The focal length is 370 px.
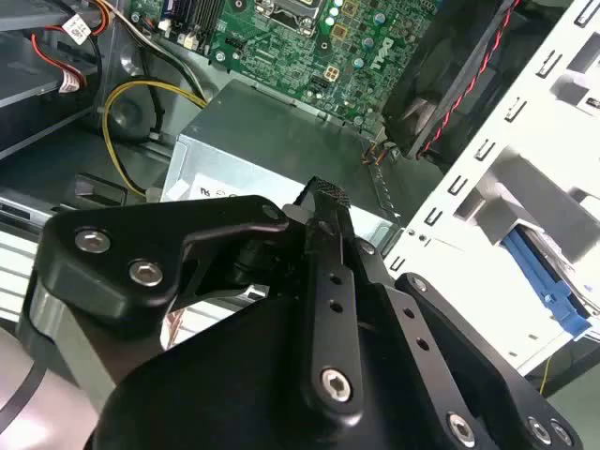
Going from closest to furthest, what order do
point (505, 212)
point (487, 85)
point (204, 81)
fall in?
point (487, 85), point (204, 81), point (505, 212)

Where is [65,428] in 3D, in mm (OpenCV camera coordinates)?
(-256, 226, 402)

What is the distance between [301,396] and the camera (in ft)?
0.204

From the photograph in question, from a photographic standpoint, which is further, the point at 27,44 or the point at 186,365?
the point at 27,44

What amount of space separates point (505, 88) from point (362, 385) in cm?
16.3

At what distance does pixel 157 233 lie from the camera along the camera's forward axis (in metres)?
0.085

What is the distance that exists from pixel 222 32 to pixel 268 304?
28.3 cm

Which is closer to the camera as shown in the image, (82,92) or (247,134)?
(247,134)

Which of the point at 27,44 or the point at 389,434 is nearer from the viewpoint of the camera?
the point at 389,434

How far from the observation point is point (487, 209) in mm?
389

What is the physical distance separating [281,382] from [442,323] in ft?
0.191

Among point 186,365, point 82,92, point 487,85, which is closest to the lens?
point 186,365

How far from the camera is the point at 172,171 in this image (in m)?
0.215

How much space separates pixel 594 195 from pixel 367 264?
0.374 meters

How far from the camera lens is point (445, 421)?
66mm

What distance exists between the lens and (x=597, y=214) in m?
0.375

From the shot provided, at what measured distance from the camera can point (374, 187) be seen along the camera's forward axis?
26.3cm

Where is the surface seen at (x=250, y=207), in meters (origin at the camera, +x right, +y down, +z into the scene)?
(-0.014, -0.004, 0.113)

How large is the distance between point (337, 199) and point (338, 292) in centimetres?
7.2

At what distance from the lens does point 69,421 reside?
0.406m

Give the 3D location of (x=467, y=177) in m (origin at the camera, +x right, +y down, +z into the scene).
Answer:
(0.088, -0.023, 0.193)

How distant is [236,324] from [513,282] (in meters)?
0.465

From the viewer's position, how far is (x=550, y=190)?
30.4cm
